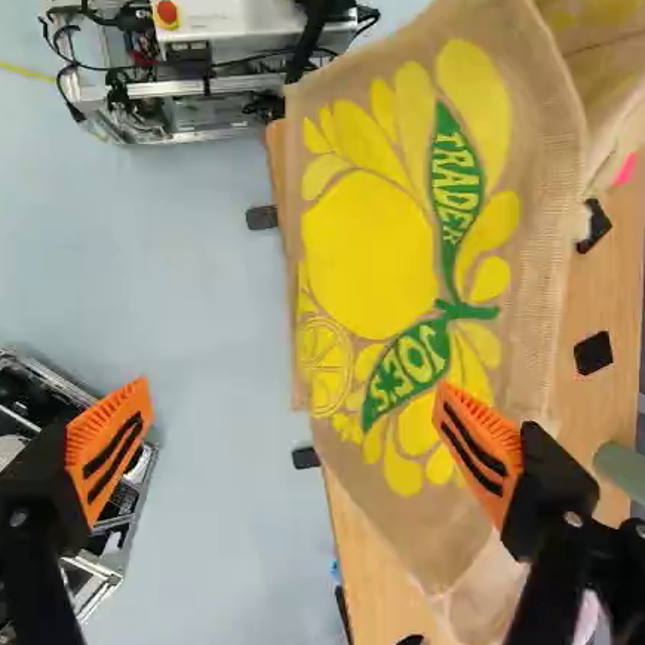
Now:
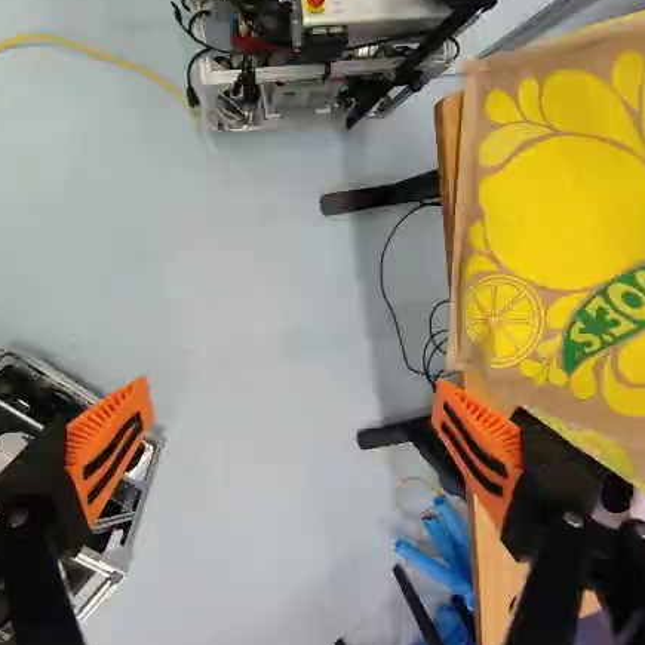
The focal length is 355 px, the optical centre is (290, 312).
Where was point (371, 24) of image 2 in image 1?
[236, 39]
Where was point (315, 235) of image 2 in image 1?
[243, 250]
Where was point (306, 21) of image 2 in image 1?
[162, 37]
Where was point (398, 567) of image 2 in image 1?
[339, 589]
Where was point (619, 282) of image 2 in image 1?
[407, 336]
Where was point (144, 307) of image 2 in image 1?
[61, 324]
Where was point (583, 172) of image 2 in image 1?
[372, 212]
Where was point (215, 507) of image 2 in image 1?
[144, 528]
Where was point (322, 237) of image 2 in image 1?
[250, 253]
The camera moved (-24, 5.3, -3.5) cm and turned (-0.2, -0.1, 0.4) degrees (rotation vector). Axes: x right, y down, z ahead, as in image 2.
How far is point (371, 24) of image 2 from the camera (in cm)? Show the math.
Same point in image 1: (236, 39)
Lens distortion: small
Without the rotation = (236, 39) rotated by (0.2, 0.1, -0.4) degrees = (235, 37)
Parallax in x = 235 - 371 = -136 px
Pixels from centre = 235 - 290 = -55 px
Depth = (focal length * move right - pixels from centre * move ahead) / parallax = (355 * (-24) - (-55) * (-3.5)) / (-136) = (-8520 - 192.5) / (-136) = -8712.5 / (-136) = 64.1 cm
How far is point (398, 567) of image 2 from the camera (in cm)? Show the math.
Same point in image 1: (339, 589)
Lens distortion: small
Without the rotation = (339, 589) rotated by (0.2, 0.1, -0.4) degrees = (341, 587)
Parallax in x = 341 - 398 = -57 px
Pixels from centre = 341 - 290 = 51 px
Depth = (focal length * move right - pixels from centre * move ahead) / parallax = (355 * (-24) - 51 * (-3.5)) / (-57) = (-8520 - (-178.5)) / (-57) = -8341.5 / (-57) = 146.3 cm
